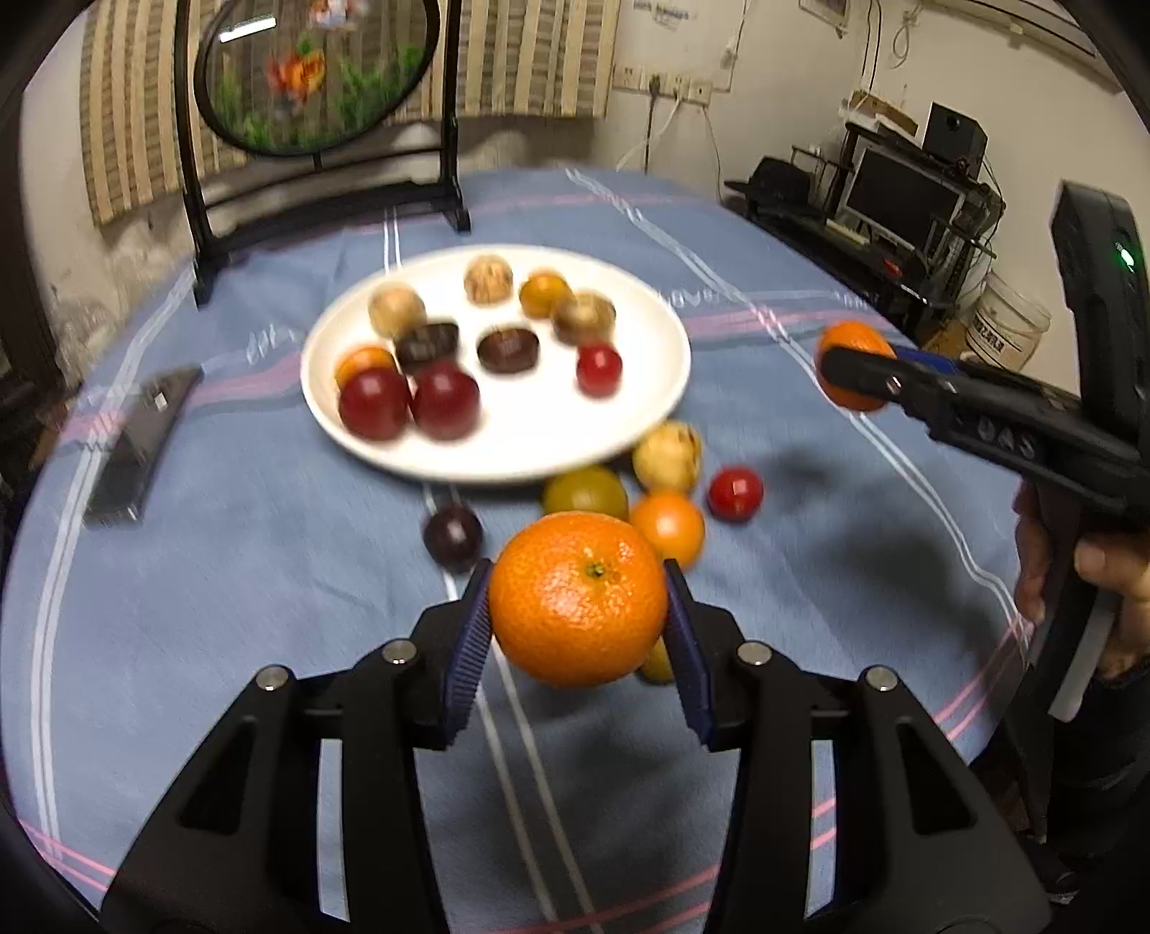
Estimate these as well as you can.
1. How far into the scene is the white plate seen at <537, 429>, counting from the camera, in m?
approx. 0.254 m
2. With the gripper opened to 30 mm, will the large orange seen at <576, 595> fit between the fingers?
no
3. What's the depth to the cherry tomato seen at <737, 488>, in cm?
approx. 21.4 cm
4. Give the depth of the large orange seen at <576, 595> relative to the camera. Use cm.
approx. 9.2 cm
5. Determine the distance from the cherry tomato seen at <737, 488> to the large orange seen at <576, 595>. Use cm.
approx. 14.7 cm
